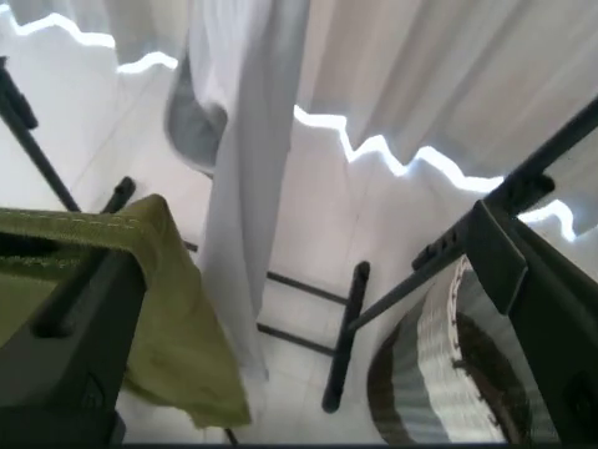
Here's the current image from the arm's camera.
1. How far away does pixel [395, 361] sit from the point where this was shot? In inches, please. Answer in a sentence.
In camera coordinates, pixel [395, 361] has a depth of 34.5 in.
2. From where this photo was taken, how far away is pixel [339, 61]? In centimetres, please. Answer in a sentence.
In camera coordinates, pixel [339, 61] has a depth of 118.6 cm.
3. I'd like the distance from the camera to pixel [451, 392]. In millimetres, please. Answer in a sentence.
Pixel [451, 392] is at a depth of 651 mm.
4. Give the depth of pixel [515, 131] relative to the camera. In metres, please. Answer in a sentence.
The camera sees pixel [515, 131] at a depth of 1.208 m.
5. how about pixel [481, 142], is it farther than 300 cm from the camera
nope
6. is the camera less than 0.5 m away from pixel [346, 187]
nope
